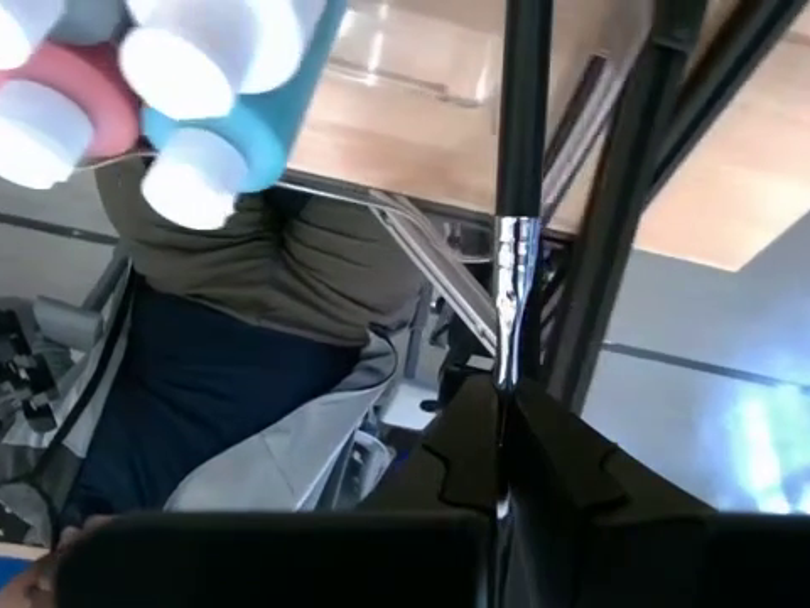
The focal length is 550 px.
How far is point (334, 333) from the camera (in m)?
0.963
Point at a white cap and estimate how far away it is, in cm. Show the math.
Pixel: (196, 176)
Opposite edges: (175, 221), (218, 135)
Size in pixels = √((218 − 175)² + (221 − 135)²) = 96 px
Actual size ≈ 3.3 cm
Distance = focal length × actual size ÷ size in pixels = 550 × 3.3 ÷ 96 = 18.9 cm
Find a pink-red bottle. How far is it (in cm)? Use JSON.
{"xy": [56, 119], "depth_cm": 17.3}
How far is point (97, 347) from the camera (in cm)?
89.6
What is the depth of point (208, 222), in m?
0.187
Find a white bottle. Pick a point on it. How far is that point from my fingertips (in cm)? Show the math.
Where the fingertips would meet: pixel (501, 401), depth ≈ 10.9 cm
White bottle: pixel (210, 51), depth ≈ 14.0 cm
Ahead = object depth − fingertip depth = 14.0 − 10.9 = 3.1 cm
Right of the fingertips ≈ -7.2 cm
Down from the fingertips ≈ -8.4 cm
Distance = √(ahead² + right² + down²) = √(3.1² + (-7.2)² + (-8.4)²) = 11.5 cm
